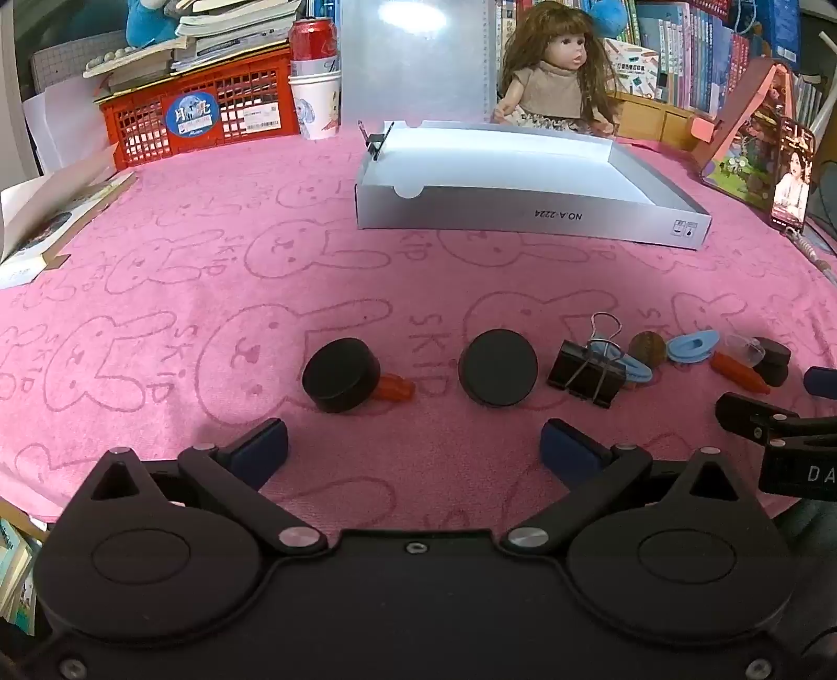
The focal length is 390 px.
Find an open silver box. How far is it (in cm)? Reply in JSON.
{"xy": [529, 215], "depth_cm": 26.6}
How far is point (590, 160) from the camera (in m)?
0.431
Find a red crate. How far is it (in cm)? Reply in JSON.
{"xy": [199, 113], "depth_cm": 49.2}
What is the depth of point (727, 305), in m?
0.224
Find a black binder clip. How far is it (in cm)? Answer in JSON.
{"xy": [587, 373], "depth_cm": 15.8}
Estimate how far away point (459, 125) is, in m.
0.424
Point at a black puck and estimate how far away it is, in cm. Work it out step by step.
Pixel: (341, 381)
Endpoints: (312, 399), (371, 351)
Apparent size = √((371 - 312)² + (399 - 351)²) = 76 px
Real size ≈ 3.2 cm
Distance from the camera = focal length × real size / apparent size = 390 × 3.2 / 76 = 16.4 cm
